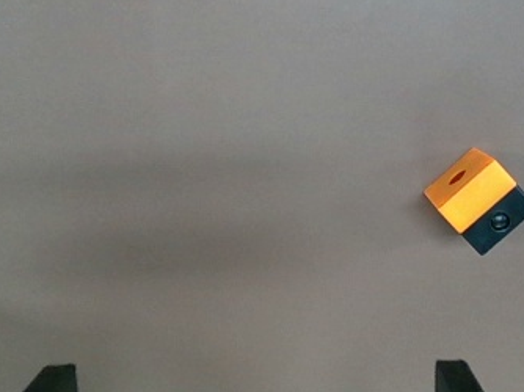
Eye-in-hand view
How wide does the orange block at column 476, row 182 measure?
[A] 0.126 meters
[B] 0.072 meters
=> [B]
